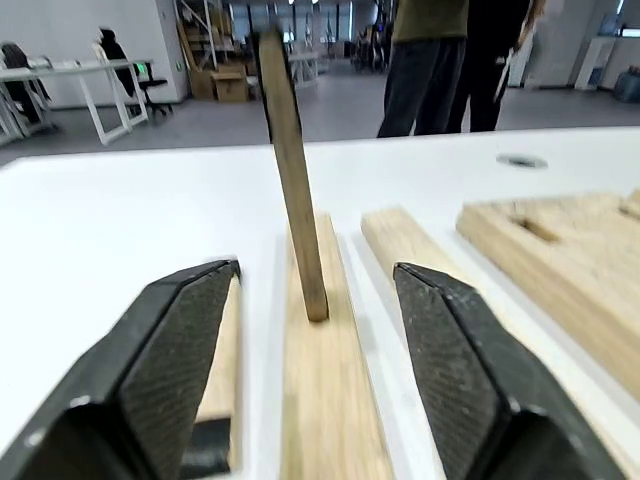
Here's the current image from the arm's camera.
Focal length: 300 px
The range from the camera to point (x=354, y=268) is 22 centimeters.
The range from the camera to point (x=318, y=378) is 12 centimeters.
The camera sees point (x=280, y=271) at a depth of 22 centimeters.
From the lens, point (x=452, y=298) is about 6 centimeters away.
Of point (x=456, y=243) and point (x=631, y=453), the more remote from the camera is point (x=456, y=243).
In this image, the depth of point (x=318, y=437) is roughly 10 centimeters.
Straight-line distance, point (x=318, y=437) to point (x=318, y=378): 2 centimeters.
